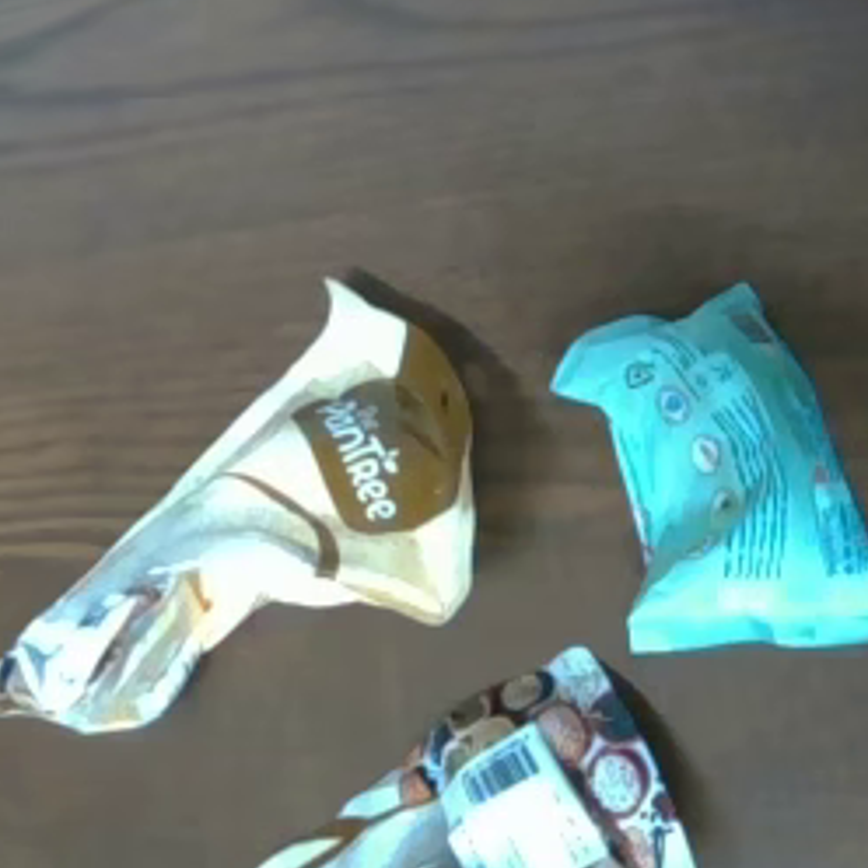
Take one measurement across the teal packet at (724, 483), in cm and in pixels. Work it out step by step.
Actual span: about 10.1 cm
Edge pixels: (677, 325), (773, 643)
Span in pixels = sqrt((773 - 677)^2 + (643 - 325)^2) = 332 px
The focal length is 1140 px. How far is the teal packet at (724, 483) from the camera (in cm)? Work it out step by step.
Depth = focal length * actual span / span in pixels = 1140 * 10.1 / 332 = 34.7 cm
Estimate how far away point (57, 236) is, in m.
0.516
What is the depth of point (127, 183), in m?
0.509
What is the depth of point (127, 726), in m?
0.401
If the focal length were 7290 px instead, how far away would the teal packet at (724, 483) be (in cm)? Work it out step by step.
Depth = focal length * actual span / span in pixels = 7290 * 10.1 / 332 = 221.8 cm
